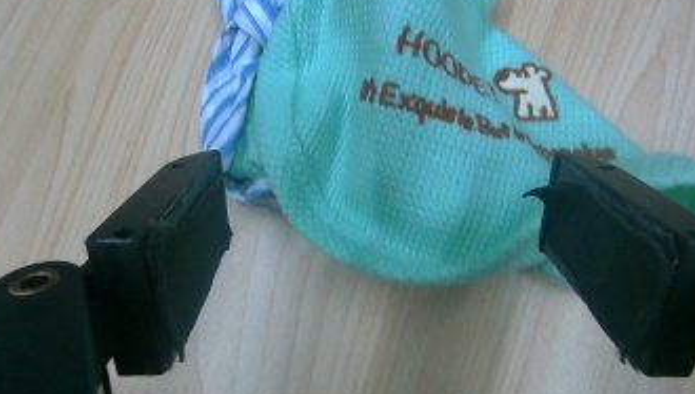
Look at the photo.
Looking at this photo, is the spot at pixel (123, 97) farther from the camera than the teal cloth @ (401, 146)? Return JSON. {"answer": true}
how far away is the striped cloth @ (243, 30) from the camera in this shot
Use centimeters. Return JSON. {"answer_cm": 17.6}
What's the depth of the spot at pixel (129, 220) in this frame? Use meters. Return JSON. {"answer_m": 0.075}
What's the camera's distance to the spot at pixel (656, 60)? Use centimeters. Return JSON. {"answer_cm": 16.4}
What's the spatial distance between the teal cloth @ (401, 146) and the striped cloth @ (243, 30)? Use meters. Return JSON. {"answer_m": 0.084}
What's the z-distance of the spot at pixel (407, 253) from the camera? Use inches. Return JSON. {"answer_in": 5.7}
